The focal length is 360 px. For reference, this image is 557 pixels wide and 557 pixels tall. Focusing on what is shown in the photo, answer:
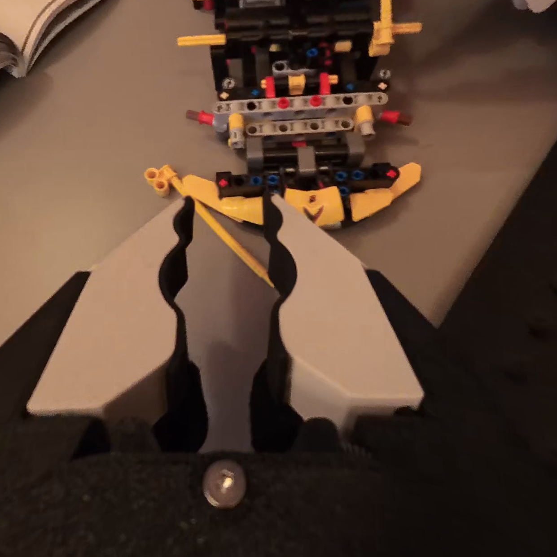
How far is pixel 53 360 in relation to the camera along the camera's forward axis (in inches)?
2.69

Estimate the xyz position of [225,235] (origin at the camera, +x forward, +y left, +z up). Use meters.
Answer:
(0.182, 0.028, 0.023)

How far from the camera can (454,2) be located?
0.748 ft

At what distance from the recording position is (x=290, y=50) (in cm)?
17.4

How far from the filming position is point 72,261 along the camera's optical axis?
17.6 cm

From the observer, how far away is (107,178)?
7.34 inches

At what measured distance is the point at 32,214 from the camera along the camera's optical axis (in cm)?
17.9

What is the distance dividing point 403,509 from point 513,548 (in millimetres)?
15

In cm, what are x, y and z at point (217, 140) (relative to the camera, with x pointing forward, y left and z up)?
(19.6, 3.6, 8.0)

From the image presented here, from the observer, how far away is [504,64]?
0.220 m

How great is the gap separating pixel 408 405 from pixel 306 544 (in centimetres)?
3.0

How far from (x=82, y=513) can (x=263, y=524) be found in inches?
0.92

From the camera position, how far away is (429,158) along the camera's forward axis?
20.3cm

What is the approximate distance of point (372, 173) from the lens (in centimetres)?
17.9

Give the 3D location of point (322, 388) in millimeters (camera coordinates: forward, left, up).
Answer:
(72, -7, -19)
